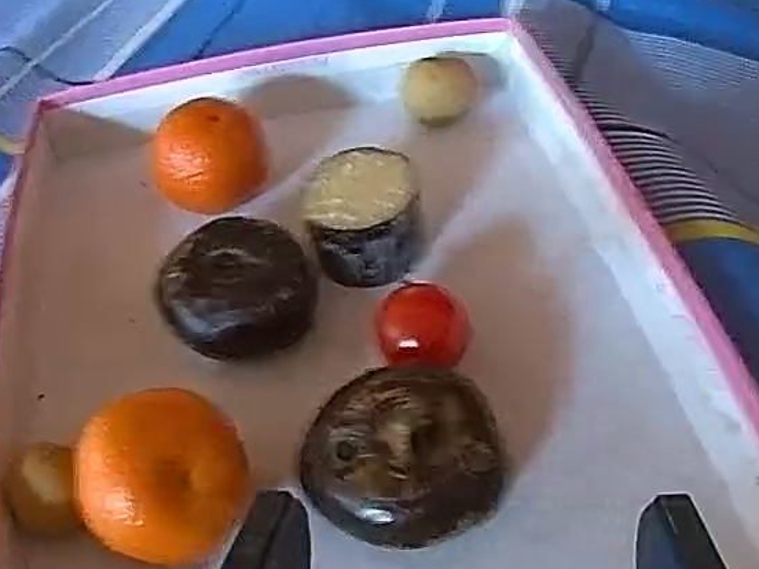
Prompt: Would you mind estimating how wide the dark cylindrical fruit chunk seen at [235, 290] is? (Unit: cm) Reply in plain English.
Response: My estimate is 4.2 cm.

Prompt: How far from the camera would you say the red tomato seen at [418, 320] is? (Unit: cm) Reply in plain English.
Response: It's roughly 22.0 cm from the lens.

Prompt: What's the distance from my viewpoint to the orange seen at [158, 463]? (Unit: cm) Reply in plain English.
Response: 17.3 cm or so.

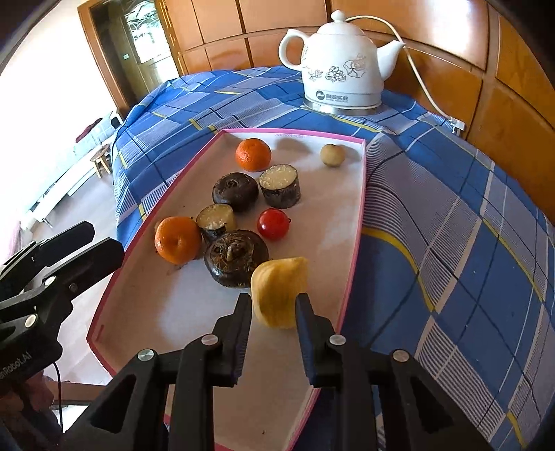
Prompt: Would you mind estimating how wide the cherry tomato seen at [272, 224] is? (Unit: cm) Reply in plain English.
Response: My estimate is 2.5 cm.

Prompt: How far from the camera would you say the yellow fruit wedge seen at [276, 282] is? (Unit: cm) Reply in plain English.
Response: It's roughly 12.3 cm from the lens.

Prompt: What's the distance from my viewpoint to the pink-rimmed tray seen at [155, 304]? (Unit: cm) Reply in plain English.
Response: 16.5 cm or so.

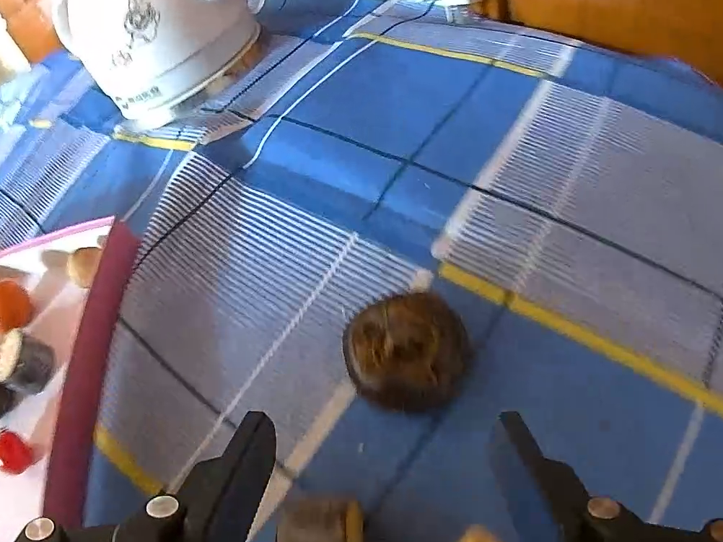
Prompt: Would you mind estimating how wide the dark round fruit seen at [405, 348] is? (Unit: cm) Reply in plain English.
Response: My estimate is 4.6 cm.

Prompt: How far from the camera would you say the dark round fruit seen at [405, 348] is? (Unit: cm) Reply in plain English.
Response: It's roughly 15.6 cm from the lens.

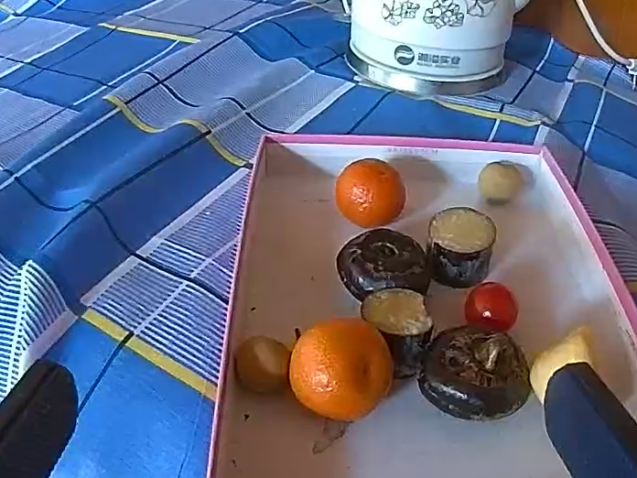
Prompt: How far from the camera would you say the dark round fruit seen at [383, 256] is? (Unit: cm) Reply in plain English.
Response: It's roughly 26.7 cm from the lens.

